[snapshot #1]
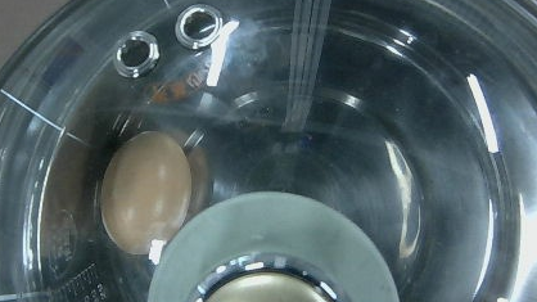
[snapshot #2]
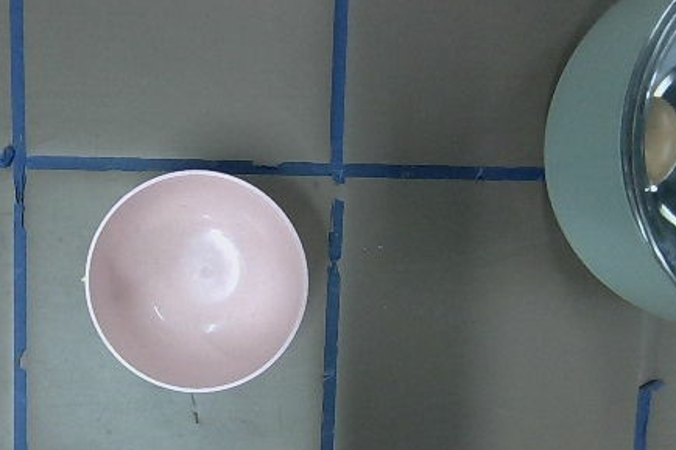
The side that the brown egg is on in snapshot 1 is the left.
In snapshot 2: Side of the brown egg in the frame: right.
